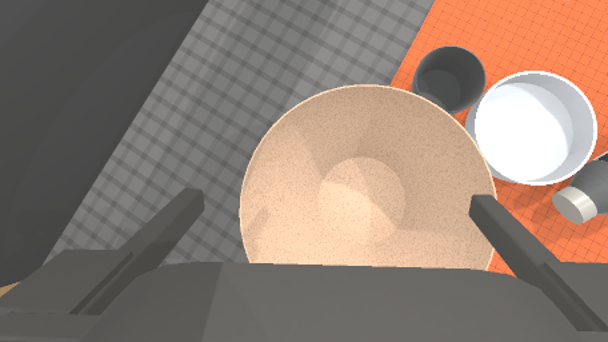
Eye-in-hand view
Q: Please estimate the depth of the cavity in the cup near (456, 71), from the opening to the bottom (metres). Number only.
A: 0.04
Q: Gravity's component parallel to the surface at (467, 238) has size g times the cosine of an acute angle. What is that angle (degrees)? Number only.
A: 23
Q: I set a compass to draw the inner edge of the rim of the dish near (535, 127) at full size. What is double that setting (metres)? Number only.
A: 0.10
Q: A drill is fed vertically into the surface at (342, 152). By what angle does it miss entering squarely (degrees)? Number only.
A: 56
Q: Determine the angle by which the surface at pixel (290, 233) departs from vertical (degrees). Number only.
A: 29
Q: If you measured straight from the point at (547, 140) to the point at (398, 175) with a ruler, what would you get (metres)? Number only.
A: 0.14
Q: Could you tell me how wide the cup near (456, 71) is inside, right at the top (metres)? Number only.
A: 0.06
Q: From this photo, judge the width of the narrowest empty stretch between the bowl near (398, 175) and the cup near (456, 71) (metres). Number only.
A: 0.03
